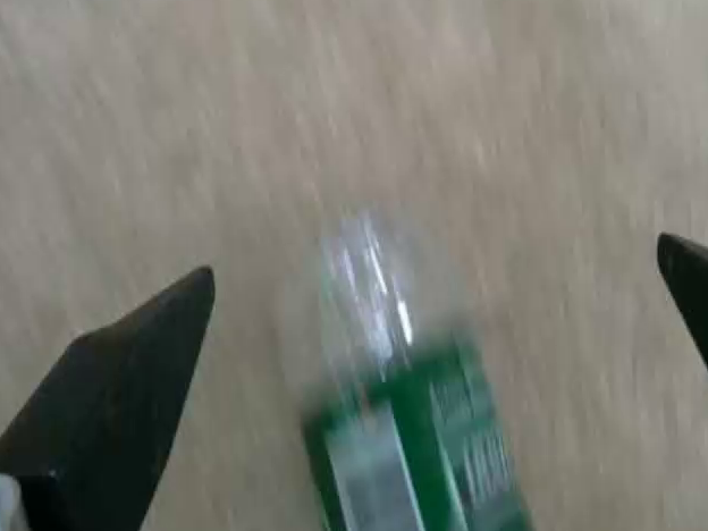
[INFO] point 439,414 depth from viewpoint (m): 0.139
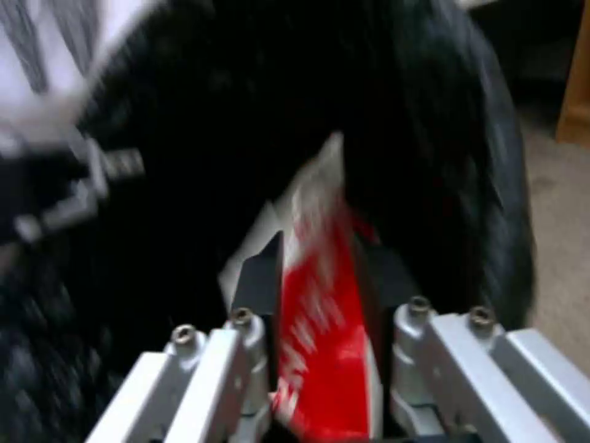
[INFO] point 22,63 depth from viewpoint (m): 0.331
